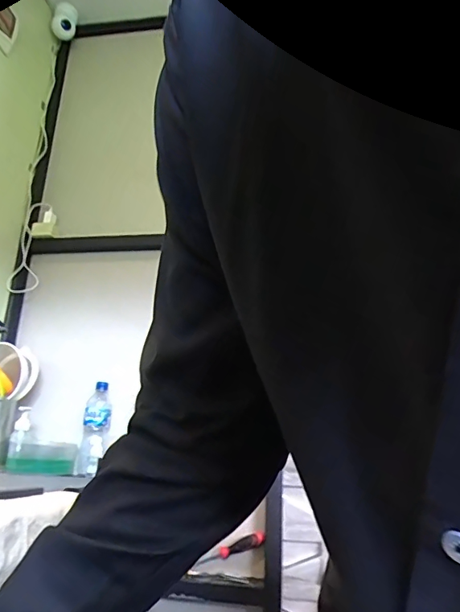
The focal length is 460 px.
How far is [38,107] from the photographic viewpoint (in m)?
1.394

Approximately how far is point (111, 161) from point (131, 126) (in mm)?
170

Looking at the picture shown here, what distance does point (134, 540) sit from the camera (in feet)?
0.961

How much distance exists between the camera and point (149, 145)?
167.7 cm

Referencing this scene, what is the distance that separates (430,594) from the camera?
0.561ft

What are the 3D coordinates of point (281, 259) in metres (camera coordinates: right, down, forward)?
(0.024, -0.022, 0.212)

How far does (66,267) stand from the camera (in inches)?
53.71

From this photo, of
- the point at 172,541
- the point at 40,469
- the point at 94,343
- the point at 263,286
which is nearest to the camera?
the point at 263,286

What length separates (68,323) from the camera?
51.94 inches

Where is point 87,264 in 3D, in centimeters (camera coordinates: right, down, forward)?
(-44.4, -13.0, 141.5)

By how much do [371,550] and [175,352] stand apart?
158 millimetres

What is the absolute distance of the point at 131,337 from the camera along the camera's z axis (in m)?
1.515

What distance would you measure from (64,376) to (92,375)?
0.103 metres

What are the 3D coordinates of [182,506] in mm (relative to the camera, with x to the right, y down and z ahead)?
(-31, 130, 293)

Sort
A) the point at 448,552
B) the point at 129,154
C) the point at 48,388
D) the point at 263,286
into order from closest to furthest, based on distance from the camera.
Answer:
the point at 448,552 → the point at 263,286 → the point at 48,388 → the point at 129,154

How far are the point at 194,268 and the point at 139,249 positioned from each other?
1343 millimetres

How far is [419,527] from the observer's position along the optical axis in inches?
6.68

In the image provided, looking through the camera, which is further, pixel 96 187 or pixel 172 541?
pixel 96 187

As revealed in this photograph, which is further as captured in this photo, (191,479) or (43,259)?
(43,259)

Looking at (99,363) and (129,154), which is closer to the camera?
(99,363)

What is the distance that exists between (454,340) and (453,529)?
0.068 metres

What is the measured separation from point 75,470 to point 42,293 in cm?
51.7

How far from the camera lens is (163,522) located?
0.292 meters
